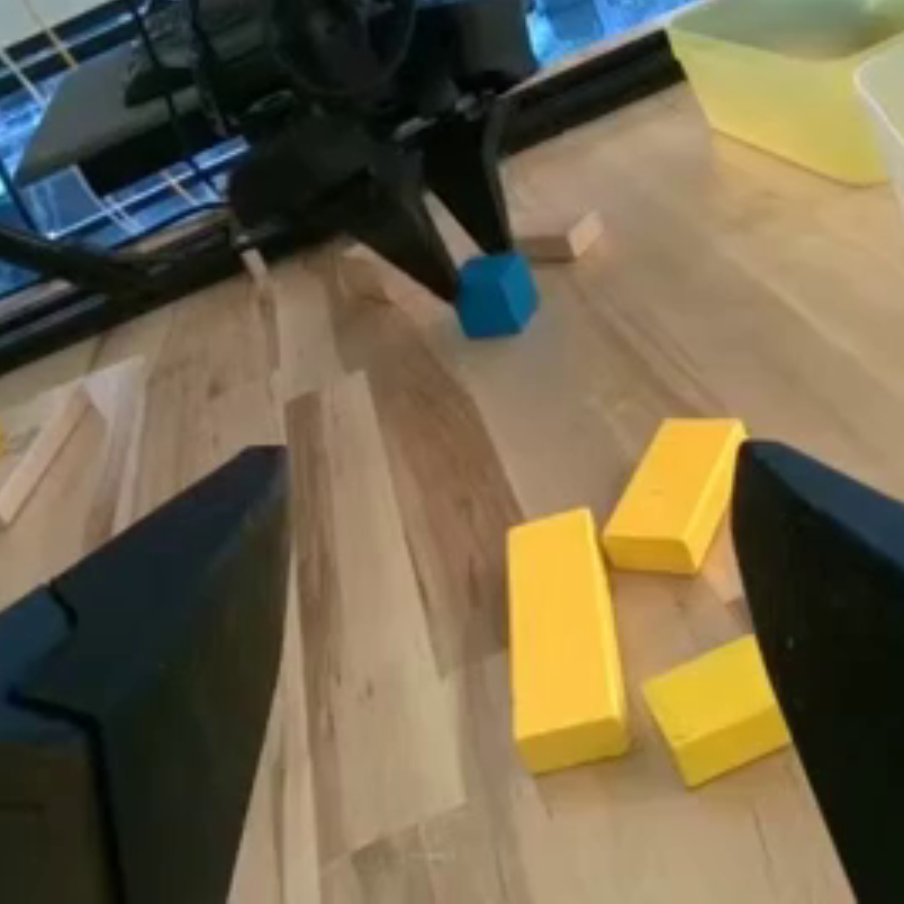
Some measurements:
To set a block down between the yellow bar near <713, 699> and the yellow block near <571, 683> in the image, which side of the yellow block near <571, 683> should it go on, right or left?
right
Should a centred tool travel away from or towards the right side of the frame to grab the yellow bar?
towards
